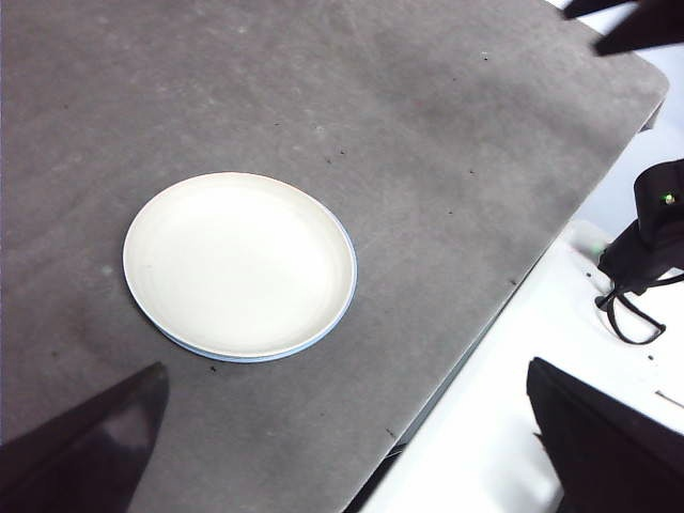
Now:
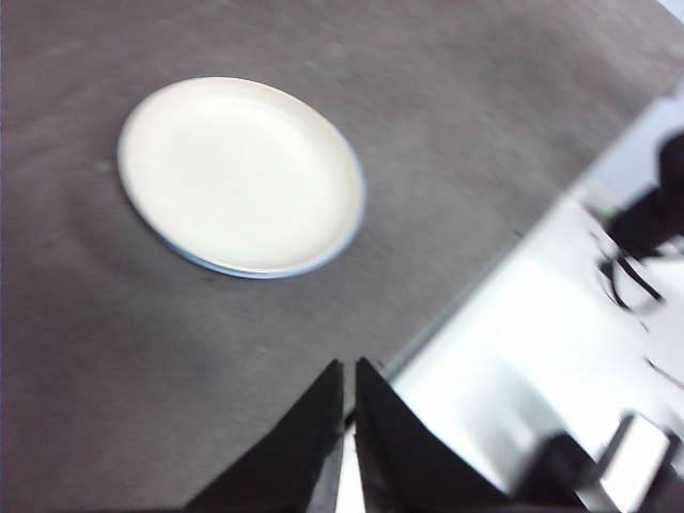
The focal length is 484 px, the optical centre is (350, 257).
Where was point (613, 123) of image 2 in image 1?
[594, 163]
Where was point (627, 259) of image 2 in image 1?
[626, 294]
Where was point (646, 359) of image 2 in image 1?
[658, 393]
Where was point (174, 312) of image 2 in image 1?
[182, 404]
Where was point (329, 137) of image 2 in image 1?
[318, 214]
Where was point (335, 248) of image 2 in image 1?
[333, 321]
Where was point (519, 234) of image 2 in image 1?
[514, 283]
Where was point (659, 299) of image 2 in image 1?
[663, 329]
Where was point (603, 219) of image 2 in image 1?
[594, 257]
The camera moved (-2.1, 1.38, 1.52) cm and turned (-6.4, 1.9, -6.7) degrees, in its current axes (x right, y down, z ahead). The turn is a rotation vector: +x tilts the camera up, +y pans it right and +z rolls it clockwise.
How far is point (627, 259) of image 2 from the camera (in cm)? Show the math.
In image 1: (626, 294)
Lens distortion: small
Corrected for the turn = (626, 294) rotated by (6.4, -1.9, 6.7) degrees = (601, 270)
Disparity in x = 601 - 627 = -26 px
Pixels from centre = 601 - 350 = 251 px
Depth = (focal length * move right - pixels from centre * move ahead) / disparity = (484 * (-2.1) - 251 * 1.52) / (-26) = (-1016.4 - 381.52) / (-26) = -1397.92 / (-26) = 53.8 cm
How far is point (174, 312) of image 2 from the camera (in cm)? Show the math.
In image 1: (182, 404)
Lens distortion: small
Corrected for the turn = (182, 404) rotated by (6.4, -1.9, 6.7) degrees = (155, 327)
Disparity in x = 155 - 174 = -19 px
Pixels from centre = 155 - 350 = -195 px
Depth = (focal length * move right - pixels from centre * move ahead) / disparity = (484 * (-2.1) - (-195) * 1.52) / (-19) = (-1016.4 - (-296.4)) / (-19) = -720 / (-19) = 37.9 cm
